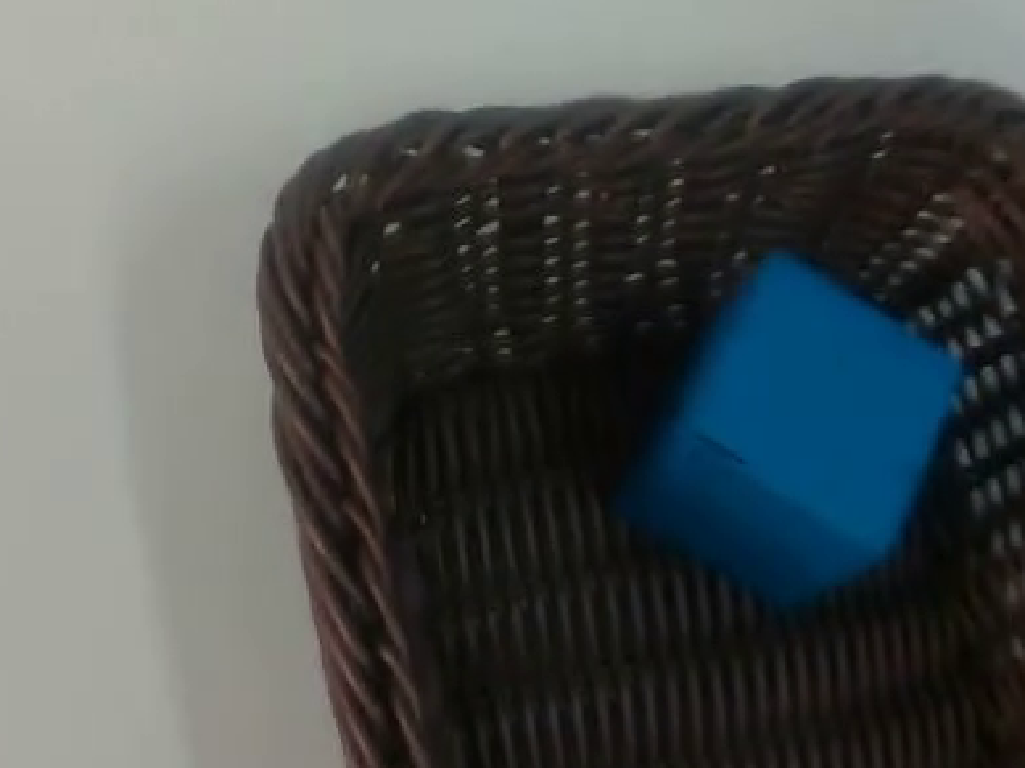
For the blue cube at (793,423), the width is fifty-four millimetres.
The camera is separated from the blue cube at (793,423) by three hundred thirty-three millimetres.
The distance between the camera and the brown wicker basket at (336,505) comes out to three hundred four millimetres.
